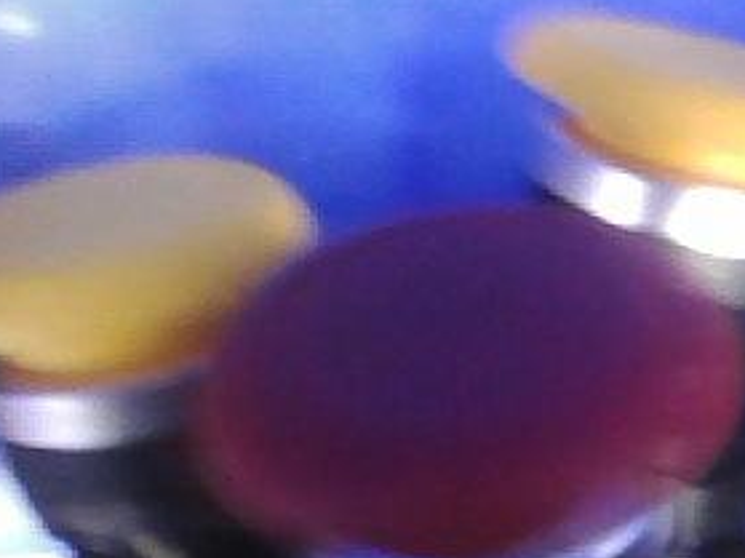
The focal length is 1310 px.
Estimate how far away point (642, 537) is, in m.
0.093
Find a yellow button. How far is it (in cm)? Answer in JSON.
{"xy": [105, 273], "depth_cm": 11.7}
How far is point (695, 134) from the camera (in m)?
0.124
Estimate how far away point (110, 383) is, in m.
0.119
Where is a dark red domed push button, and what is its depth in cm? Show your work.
Location: (484, 383)
Edges: (199, 421), (742, 353)
Apparent size = sqrt((742 - 199)**2 + (421 - 353)**2) = 547 px
Actual size ~ 4.1 cm
Depth = focal length * actual size / apparent size = 1310 * 4.1 / 547 = 9.8 cm
